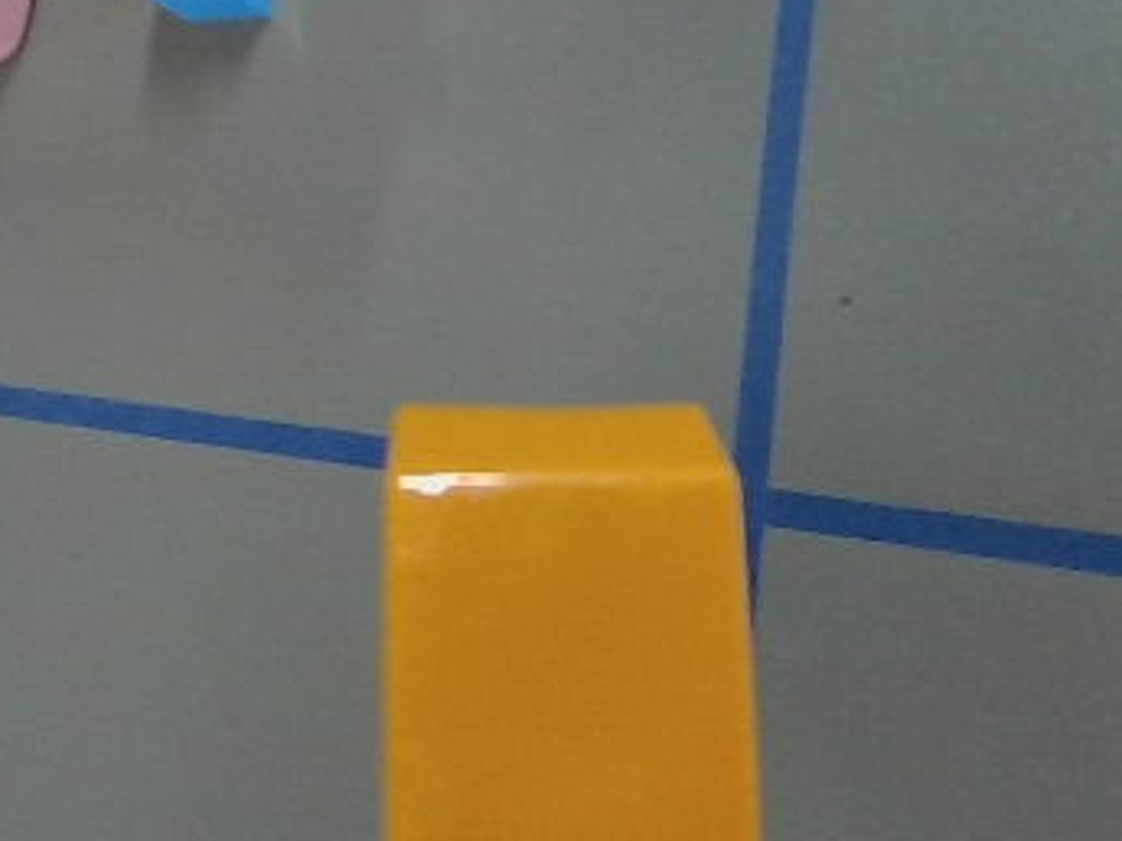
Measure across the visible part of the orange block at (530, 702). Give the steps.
Actual size ≈ 3.1 cm
Opposite edges: (386, 702), (751, 702)
Size in pixels = 751 - 386 = 365 px
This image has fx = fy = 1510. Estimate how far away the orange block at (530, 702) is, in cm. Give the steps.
Depth = focal length * actual size / size in pixels = 1510 * 3.1 / 365 = 12.8 cm
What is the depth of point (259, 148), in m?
0.472
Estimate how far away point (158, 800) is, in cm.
44.6
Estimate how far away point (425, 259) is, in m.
0.447
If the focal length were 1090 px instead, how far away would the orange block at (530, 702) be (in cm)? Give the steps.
Depth = focal length * actual size / size in pixels = 1090 * 3.1 / 365 = 9.3 cm
